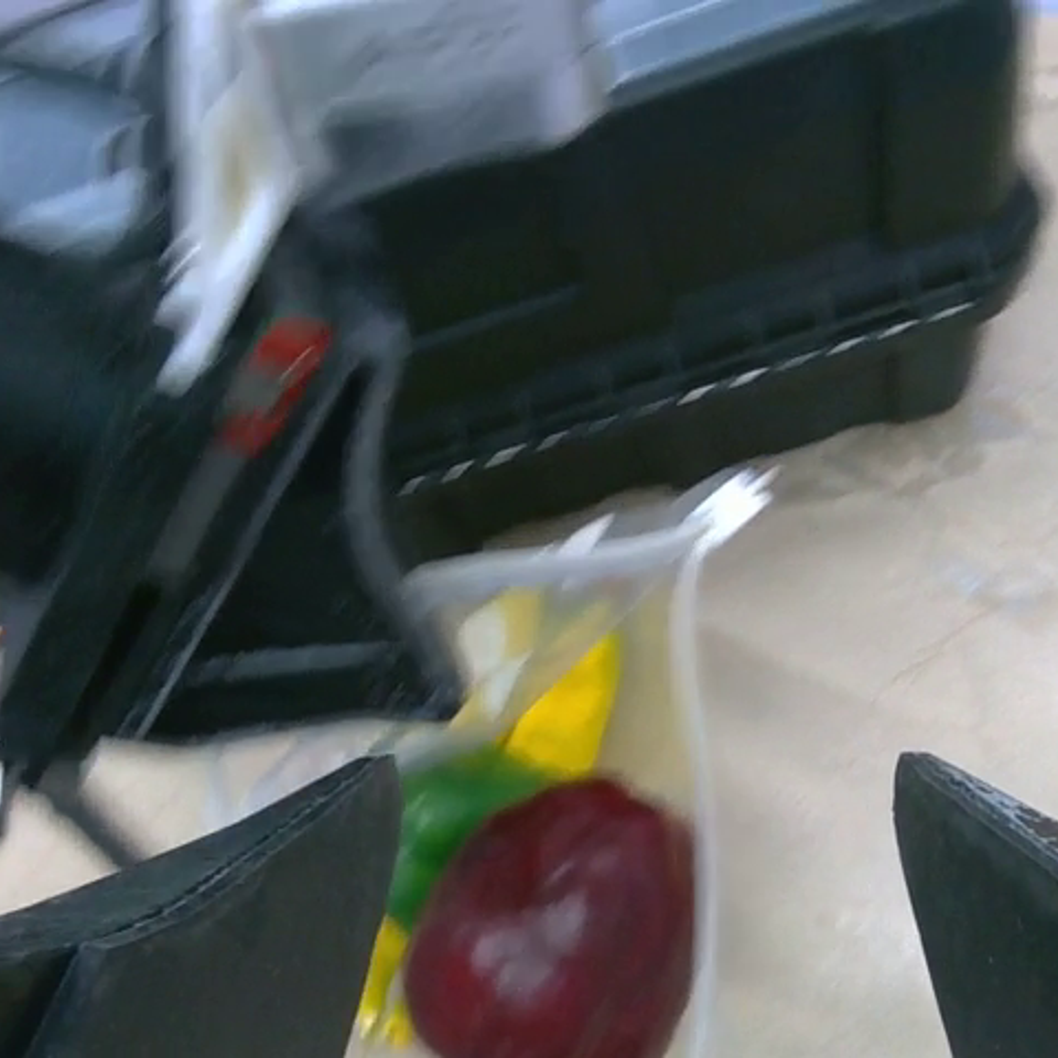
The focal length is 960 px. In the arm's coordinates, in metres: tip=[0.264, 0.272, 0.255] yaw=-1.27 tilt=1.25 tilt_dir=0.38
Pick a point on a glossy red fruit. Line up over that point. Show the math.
Glossy red fruit: at (547, 975)
Going straight down, the gripper lands at: (803, 946)
Offset right in the image: about -0.050 m
Offset up in the image: about -0.018 m
Image right, in the arm's axes = (cos(yaw), sin(yaw)) = (cos(-1.27), sin(-1.27)) = (0.296, -0.955)
Image up, in the arm's axes = (-sin(yaw), cos(yaw)) = (0.955, 0.296)
Move = offset right * image right + offset up * image up = -0.050 * (0.296, -0.955) + (-0.018) * (0.955, 0.296) = (-0.032, 0.042) m
Goal = tip + move = (0.264, 0.272) + (-0.032, 0.042) = (0.232, 0.314) m
Distance to move = sqrt((-0.032)^2 + 0.042^2) = 0.053 m
Lined up before the move (within 0.02 m)? 0.053 >= 0.02, so no
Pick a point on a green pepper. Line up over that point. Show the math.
Green pepper: at (468, 787)
Going straight down, the gripper lands at: (803, 946)
Offset right in the image: about -0.085 m
Offset up in the image: about 0.036 m
Image right, in the arm's axes = (cos(yaw), sin(yaw)) = (cos(-1.27), sin(-1.27)) = (0.296, -0.955)
Image up, in the arm's axes = (-sin(yaw), cos(yaw)) = (0.955, 0.296)
Move = offset right * image right + offset up * image up = -0.085 * (0.296, -0.955) + 0.036 * (0.955, 0.296) = (0.009, 0.092) m
Goal = tip + move = (0.264, 0.272) + (0.009, 0.092) = (0.273, 0.364) m
Distance to move = sqrt(0.009^2 + 0.092^2) = 0.092 m
Lined up before the move (within 0.02 m)? 0.092 >= 0.02, so no
